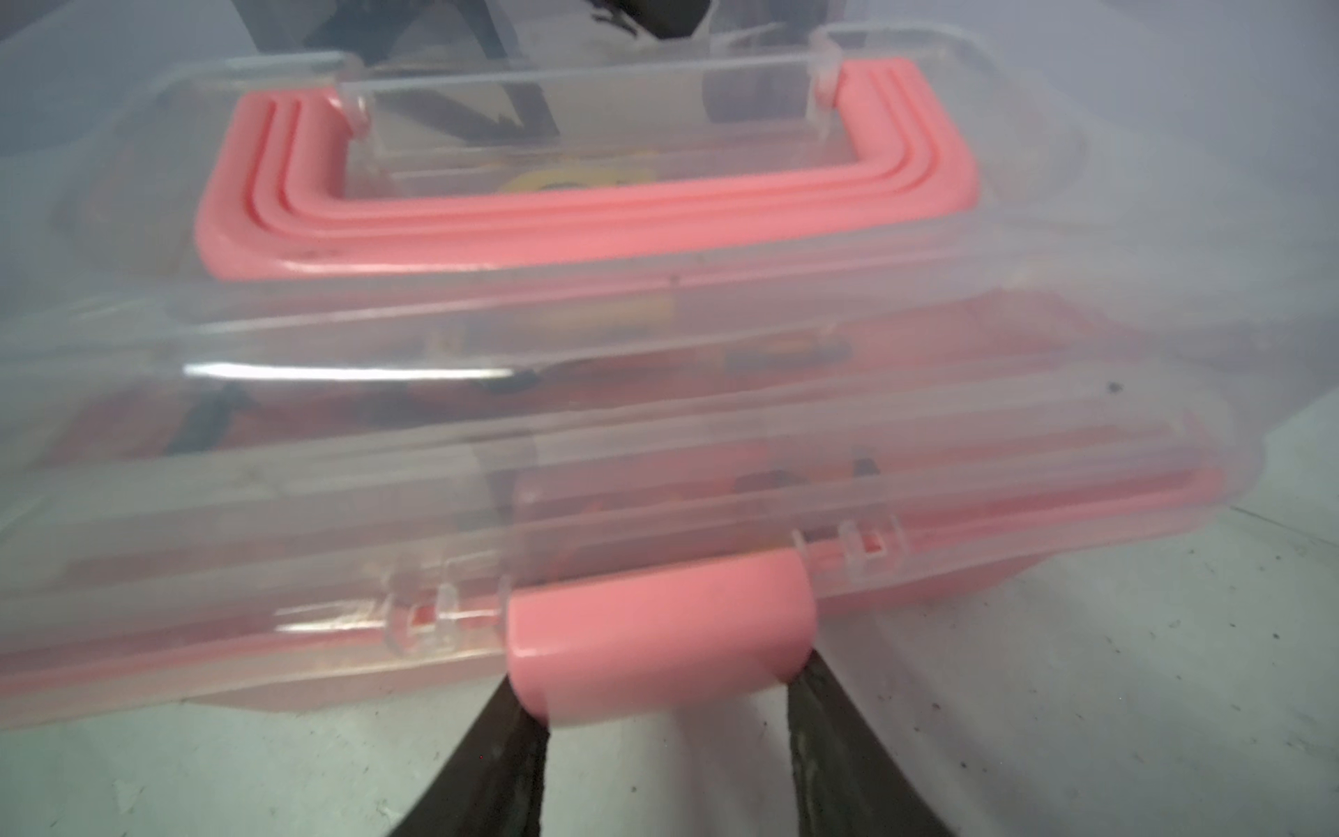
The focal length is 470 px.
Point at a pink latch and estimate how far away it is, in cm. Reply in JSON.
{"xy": [644, 640], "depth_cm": 7.2}
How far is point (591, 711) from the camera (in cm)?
7.8
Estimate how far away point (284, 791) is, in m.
0.127
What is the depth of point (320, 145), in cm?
7.9
